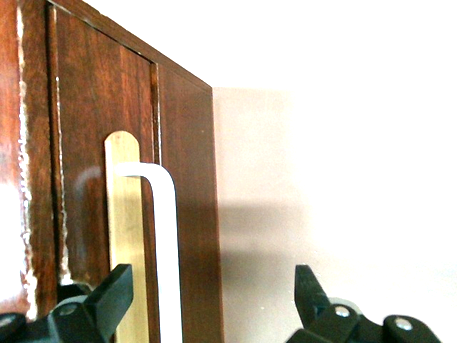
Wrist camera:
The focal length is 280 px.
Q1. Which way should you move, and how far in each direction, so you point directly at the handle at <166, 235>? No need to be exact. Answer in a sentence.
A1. The planar move that aligns the end effector with the handle at <166, 235> is 1 in left and 1 in up.

